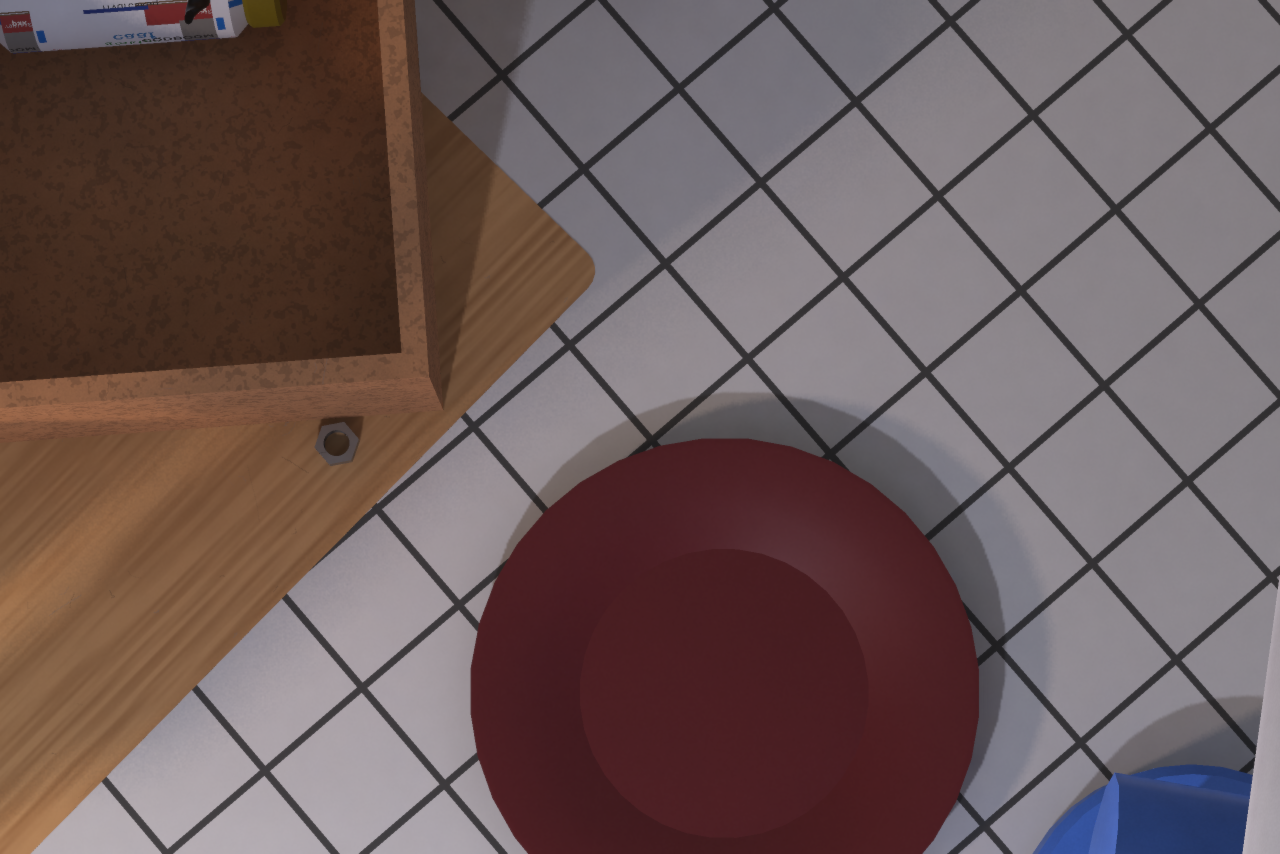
what depth is the plate at <724, 664> at
Give it in meters. Digits only.

1.79

From this vantage point, how far off is the nut at <331, 430> in meters? Digits only.

1.80

What is the depth value of point <928, 181> in meters? Digits only.

1.82

Camera-to-point <221, 273> range in meters? Digits only.

1.81

From where this photo was taken, how far away is point <260, 251> in meters? Digits only.

1.81

what is distance of point <39, 361> to the camera
Give it in meters. Digits only.

1.81

How far does the camera sit from point <1133, 670> in meters? Digits only.

1.80

